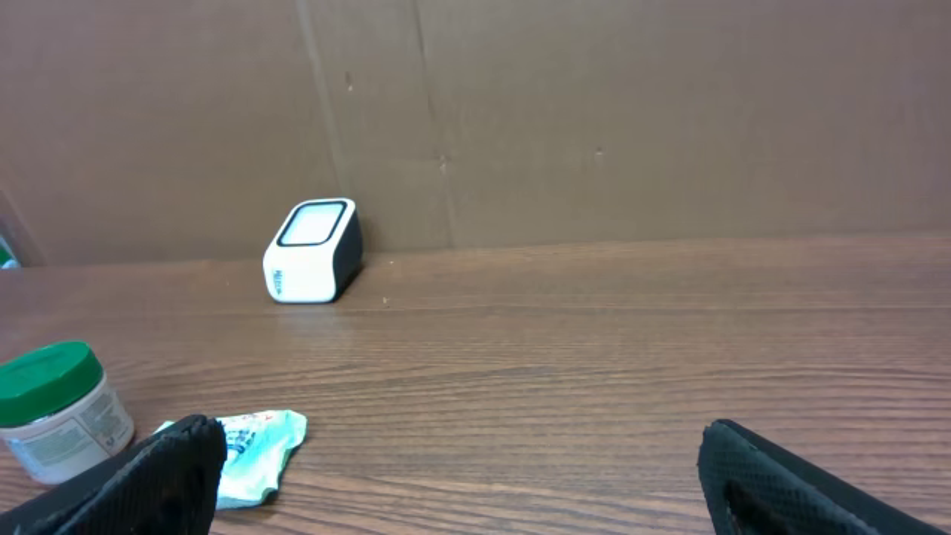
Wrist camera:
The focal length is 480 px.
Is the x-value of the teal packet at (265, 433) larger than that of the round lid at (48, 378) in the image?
yes
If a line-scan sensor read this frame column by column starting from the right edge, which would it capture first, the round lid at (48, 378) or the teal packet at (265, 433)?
the teal packet
